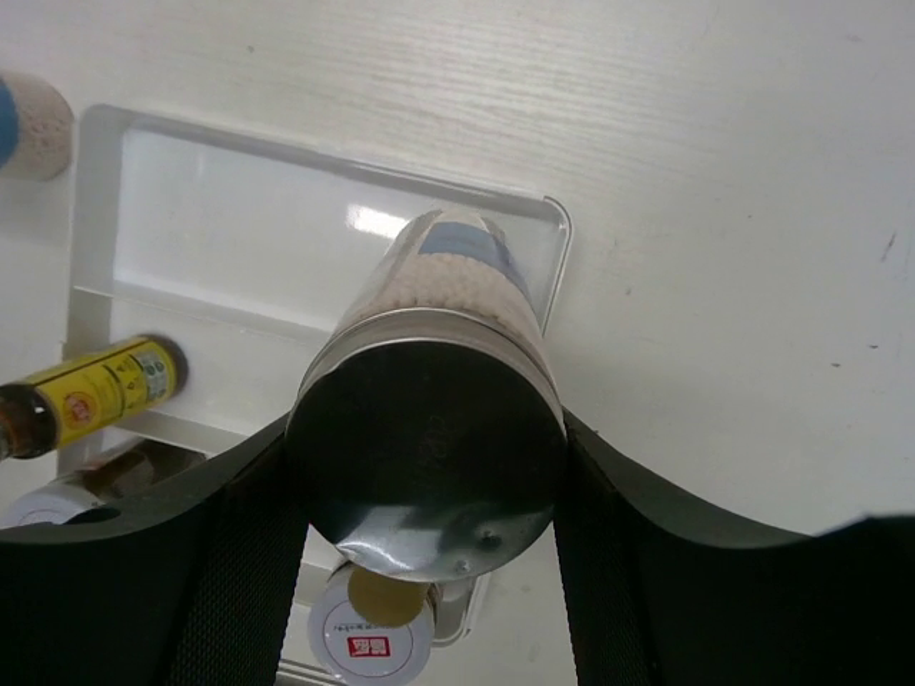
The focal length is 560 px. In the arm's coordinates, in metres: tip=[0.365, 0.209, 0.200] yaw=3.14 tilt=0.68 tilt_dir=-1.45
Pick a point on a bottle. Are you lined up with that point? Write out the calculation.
Bottle: at (62, 403)
Where the gripper would land if lowered vertically: (434, 413)
Offset right in the image ≈ -0.189 m
Offset up in the image ≈ -0.031 m
Image right, in the arm's axes = (cos(yaw), sin(yaw)) = (cos(3.14), sin(3.14)) = (-1.000, 0.002)
Image up, in the arm's axes = (-sin(yaw), cos(yaw)) = (-0.002, -1.000)
Move = offset right * image right + offset up * image up = -0.189 * (-1.000, 0.002) + (-0.031) * (-0.002, -1.000) = (0.189, 0.031) m
Goal = tip + move = (0.365, 0.209) + (0.189, 0.031) = (0.554, 0.240) m
Length of the move = sqrt(0.189^2 + 0.031^2) = 0.192 m
Lined up (within 0.02 m)? 0.192 >= 0.02, so no
